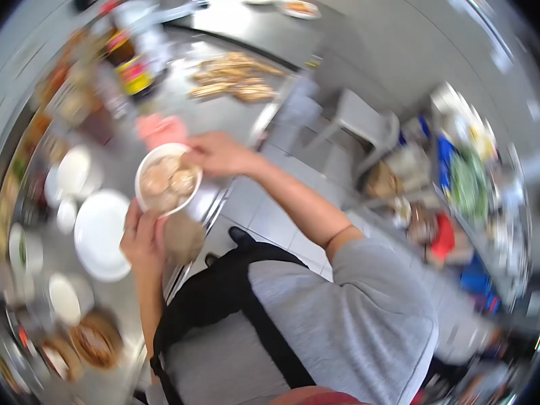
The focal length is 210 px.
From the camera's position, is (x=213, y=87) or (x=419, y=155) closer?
(x=213, y=87)

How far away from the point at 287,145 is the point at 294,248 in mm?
727

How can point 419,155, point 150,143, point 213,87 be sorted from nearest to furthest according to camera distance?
point 150,143 → point 213,87 → point 419,155

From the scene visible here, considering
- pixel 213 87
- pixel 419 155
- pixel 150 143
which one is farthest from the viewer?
pixel 419 155

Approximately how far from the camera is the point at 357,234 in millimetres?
315

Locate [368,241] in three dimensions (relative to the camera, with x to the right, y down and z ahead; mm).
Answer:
(131, 51, 250)

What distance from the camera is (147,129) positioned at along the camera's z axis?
1.304 feet

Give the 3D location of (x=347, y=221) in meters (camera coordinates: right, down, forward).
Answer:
(0.132, 0.032, 0.335)

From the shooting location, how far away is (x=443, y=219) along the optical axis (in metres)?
1.08

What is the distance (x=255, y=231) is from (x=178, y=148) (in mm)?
1060

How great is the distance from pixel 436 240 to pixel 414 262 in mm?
434

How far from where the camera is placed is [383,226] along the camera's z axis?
1355 mm

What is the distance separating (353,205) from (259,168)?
1262 mm

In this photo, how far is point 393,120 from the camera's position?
107.6 centimetres

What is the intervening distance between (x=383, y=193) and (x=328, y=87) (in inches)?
29.73

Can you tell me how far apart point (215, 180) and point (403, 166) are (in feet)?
4.24

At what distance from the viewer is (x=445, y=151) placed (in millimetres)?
672

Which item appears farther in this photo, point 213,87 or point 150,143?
point 213,87

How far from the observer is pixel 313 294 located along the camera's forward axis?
0.20m

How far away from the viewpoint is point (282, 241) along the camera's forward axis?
1377 mm

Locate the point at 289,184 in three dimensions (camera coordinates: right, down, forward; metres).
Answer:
(0.029, -0.027, 0.302)

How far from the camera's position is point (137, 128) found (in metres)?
0.40
